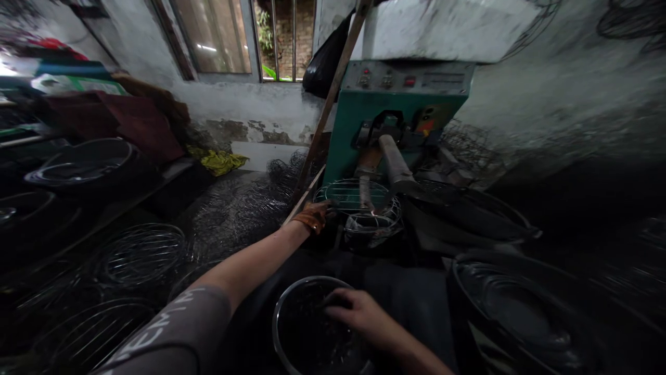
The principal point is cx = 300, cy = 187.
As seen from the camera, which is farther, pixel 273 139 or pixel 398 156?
pixel 273 139

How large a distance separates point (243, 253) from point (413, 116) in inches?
26.92

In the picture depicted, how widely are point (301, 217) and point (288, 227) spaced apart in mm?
39

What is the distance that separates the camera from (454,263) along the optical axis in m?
0.57

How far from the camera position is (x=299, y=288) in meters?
0.37

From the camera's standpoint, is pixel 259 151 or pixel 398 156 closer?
pixel 398 156

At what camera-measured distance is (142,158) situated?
0.89 metres

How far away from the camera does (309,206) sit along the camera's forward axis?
39.8 centimetres

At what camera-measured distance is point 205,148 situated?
1.70m

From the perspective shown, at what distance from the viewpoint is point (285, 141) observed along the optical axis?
1.46 meters

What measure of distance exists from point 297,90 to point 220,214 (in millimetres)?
1263

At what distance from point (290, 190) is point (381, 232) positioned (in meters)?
0.60

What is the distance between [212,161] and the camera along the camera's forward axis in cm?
147.7

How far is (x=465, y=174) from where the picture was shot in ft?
1.36

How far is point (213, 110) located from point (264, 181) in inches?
34.53

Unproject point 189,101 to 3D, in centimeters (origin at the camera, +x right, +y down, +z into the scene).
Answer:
(-87.9, -90.6, 128.7)

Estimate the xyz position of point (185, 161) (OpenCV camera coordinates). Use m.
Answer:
(-0.911, -0.277, 1.277)

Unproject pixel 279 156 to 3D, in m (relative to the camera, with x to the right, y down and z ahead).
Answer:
(-0.201, -0.389, 1.515)

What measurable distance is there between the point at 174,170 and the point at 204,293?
48.40 inches

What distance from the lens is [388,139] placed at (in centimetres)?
47.0
